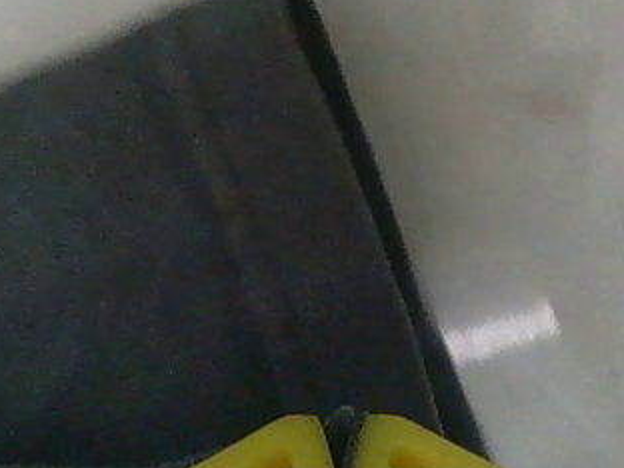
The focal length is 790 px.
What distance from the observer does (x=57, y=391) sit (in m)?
0.154

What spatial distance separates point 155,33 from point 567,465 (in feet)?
0.355

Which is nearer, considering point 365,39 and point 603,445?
point 365,39

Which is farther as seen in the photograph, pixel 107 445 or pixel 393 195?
pixel 107 445

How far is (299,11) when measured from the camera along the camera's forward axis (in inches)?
4.90

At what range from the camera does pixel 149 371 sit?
0.149m

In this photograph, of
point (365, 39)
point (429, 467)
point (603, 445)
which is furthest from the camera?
point (603, 445)

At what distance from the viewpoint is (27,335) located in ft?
0.497

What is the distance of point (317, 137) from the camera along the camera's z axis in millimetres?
129

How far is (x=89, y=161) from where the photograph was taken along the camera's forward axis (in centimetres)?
13.9

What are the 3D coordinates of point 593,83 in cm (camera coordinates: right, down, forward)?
(4.5, -2.4, 12.3)

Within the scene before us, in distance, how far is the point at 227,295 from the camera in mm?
141

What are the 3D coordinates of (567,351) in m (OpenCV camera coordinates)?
(0.045, 0.021, 0.140)

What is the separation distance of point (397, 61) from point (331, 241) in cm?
3.2

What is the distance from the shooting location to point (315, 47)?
0.126 m

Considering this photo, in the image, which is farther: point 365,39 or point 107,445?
point 107,445

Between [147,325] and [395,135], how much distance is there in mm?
57

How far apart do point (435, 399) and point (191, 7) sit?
0.265 feet

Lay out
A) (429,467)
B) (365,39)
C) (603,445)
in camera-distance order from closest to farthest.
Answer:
(429,467) < (365,39) < (603,445)

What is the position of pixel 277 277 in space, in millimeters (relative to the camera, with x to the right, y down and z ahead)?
(-6, 7, 138)

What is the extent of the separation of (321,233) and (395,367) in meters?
0.027

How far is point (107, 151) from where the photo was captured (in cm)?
13.8

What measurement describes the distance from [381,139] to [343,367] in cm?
4.1
